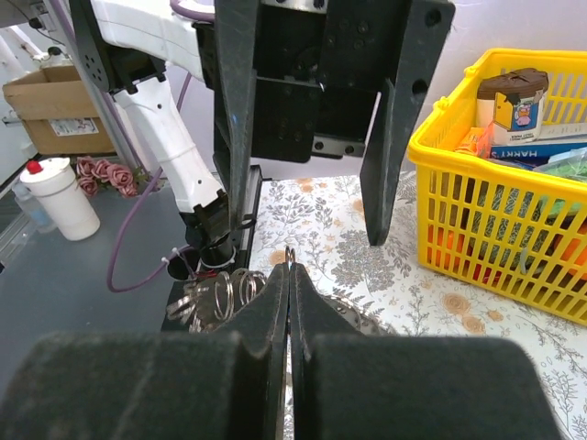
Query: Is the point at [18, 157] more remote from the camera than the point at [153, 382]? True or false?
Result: True
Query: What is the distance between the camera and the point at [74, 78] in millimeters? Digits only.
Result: 1042
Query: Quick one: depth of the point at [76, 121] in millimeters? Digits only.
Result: 913
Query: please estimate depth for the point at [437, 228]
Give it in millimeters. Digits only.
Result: 530
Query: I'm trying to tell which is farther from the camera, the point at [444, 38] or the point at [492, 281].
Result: point at [492, 281]
